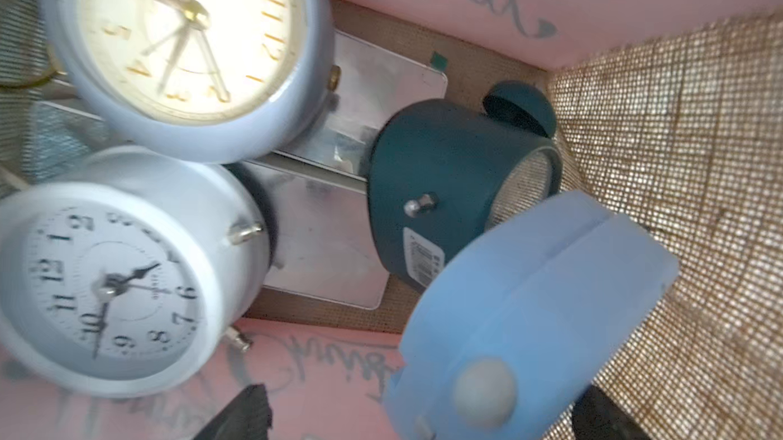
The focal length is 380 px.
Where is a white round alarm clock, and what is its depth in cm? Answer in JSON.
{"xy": [121, 257], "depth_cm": 13.8}
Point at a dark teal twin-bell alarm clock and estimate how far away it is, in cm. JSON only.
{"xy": [437, 177], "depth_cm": 13.3}
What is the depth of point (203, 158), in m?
0.135
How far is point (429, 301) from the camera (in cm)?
9.6
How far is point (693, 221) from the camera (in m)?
0.122
